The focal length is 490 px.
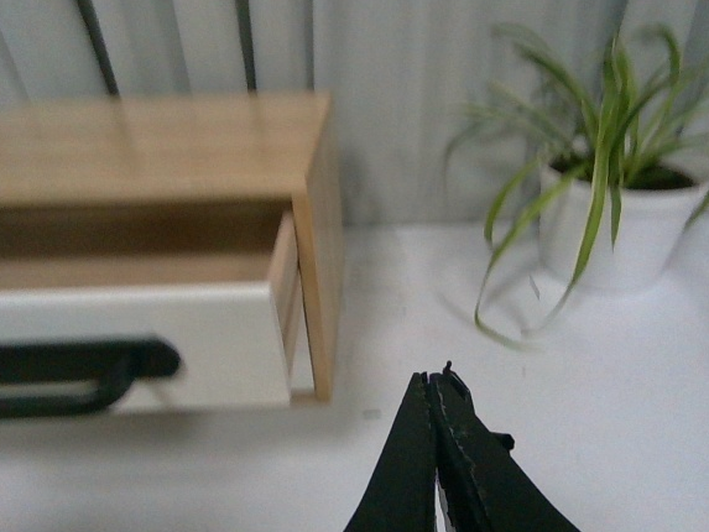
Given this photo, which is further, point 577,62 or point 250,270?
point 577,62

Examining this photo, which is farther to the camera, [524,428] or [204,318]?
[524,428]

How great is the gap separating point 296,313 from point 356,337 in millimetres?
197

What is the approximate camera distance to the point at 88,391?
230mm

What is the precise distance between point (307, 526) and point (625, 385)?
12.00 inches

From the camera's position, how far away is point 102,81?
58.5cm

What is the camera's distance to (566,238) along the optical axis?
54.4 cm

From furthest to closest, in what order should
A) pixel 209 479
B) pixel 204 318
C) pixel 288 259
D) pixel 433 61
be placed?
pixel 433 61 → pixel 209 479 → pixel 288 259 → pixel 204 318

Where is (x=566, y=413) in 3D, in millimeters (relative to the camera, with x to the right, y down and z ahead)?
(181, 127, 413)

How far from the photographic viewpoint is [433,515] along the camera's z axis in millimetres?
64

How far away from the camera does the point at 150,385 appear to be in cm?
26.4

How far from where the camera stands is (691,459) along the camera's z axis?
1.215 ft

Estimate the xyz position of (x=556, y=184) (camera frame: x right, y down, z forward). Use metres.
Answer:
(0.202, -0.081, 0.487)

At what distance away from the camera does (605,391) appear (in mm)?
433

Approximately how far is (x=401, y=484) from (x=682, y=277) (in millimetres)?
634

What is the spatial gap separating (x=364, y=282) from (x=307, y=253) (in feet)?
0.857

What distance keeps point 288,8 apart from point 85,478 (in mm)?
489

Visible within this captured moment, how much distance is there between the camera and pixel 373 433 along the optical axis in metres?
0.403

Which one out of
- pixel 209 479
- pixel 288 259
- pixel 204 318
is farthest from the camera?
pixel 209 479

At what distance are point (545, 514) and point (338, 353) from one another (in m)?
0.437

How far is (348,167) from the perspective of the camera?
659 mm

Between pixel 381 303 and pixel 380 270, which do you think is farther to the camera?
pixel 380 270

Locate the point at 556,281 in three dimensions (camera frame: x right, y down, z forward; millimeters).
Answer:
(241, 19, 580)
